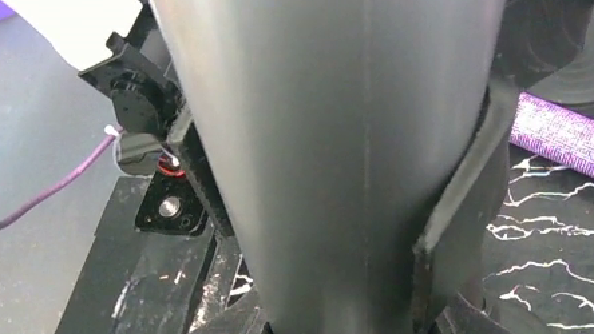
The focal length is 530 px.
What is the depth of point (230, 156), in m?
0.065
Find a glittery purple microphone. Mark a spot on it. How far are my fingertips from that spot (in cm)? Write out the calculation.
Where the fingertips would meet: at (355, 274), depth ≈ 14.9 cm
Glittery purple microphone: at (566, 138), depth ≈ 37.7 cm
Ahead = object depth - fingertip depth = 37.7 - 14.9 = 22.8 cm
Right of the fingertips ≈ 15.0 cm
Down from the fingertips ≈ -6.7 cm
Total distance = √(ahead² + right² + down²) = √(22.8² + 15.0² + (-6.7)²) = 28.1 cm
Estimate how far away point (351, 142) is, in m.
0.060
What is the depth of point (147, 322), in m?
0.432
